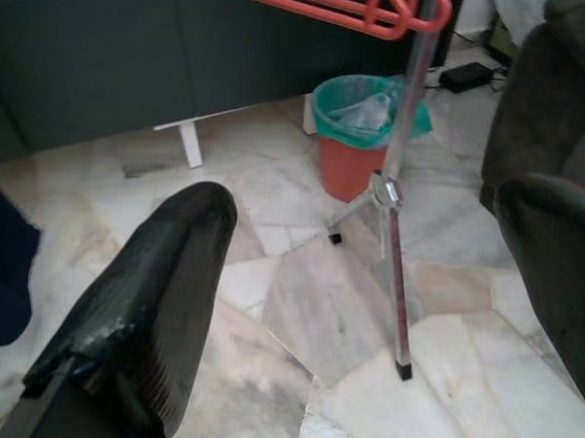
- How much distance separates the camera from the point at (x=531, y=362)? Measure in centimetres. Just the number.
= 81
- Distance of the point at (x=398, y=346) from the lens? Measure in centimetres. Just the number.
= 77
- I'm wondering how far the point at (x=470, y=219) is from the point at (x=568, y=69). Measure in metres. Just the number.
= 0.42
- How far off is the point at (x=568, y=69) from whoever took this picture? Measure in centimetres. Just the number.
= 79
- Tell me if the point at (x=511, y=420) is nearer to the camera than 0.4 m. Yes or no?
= no
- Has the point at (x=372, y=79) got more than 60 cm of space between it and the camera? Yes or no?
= yes
